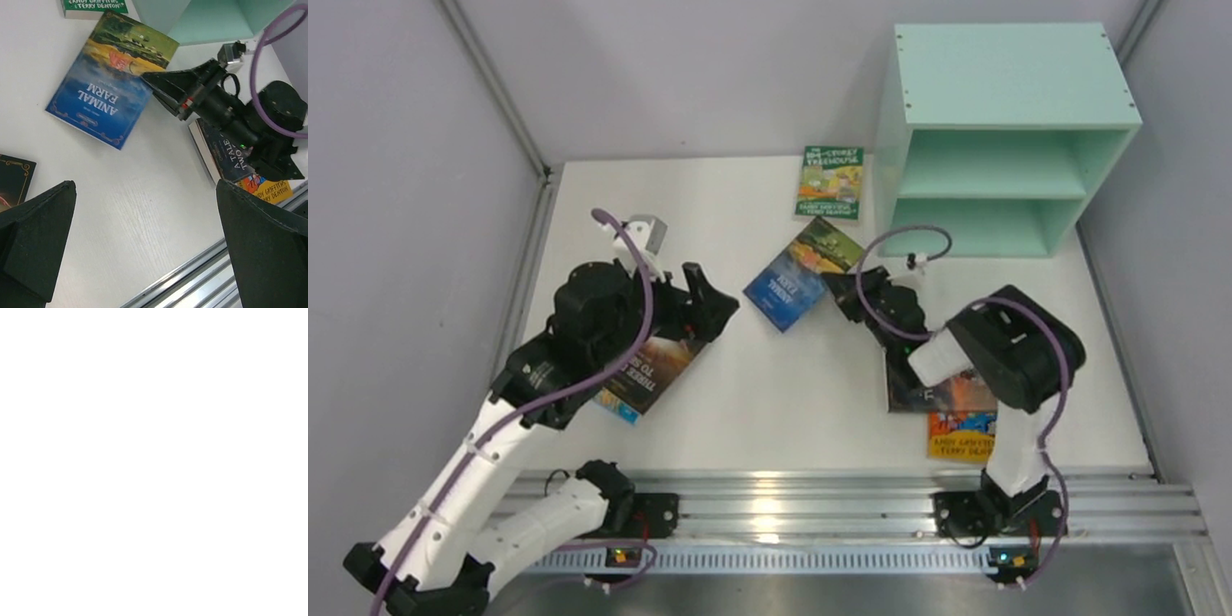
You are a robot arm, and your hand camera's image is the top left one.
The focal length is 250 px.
What's the z-distance of the dark book located at (230, 157) from the camera? [cm]
Answer: Approx. 50.9 cm.
Tell me the distance from the viewpoint to the Animal Farm paperback located at (103, 96). [cm]
Answer: Approx. 40.3 cm.
How far does the dark book located at (230, 157) sit from the Animal Farm paperback located at (103, 96)? [cm]
Answer: Approx. 27.7 cm.
Now find how far the spot at (295, 55) is from the spot at (8, 66). [cm]
Answer: Approx. 75.6 cm.
What is the distance between the orange book located at (270, 190) and the spot at (226, 250), measured point to point? [cm]
Answer: Approx. 17.1 cm.
